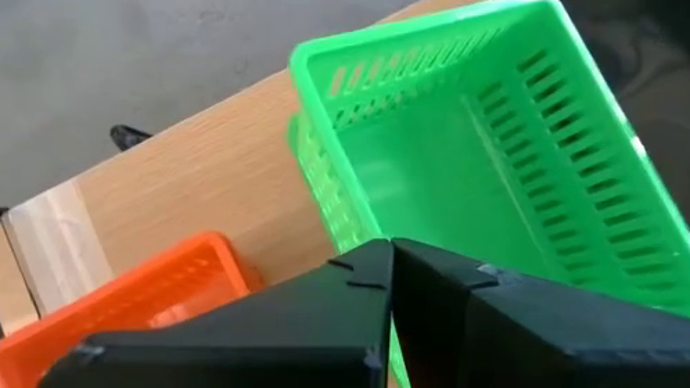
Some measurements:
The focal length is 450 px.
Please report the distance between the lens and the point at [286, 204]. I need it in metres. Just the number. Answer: 0.247
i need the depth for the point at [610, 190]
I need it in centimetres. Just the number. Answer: 17.7
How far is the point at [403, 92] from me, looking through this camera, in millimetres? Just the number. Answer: 205
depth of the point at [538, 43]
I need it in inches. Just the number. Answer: 7.1
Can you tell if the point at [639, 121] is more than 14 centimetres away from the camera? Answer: Yes
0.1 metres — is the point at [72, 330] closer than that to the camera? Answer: No
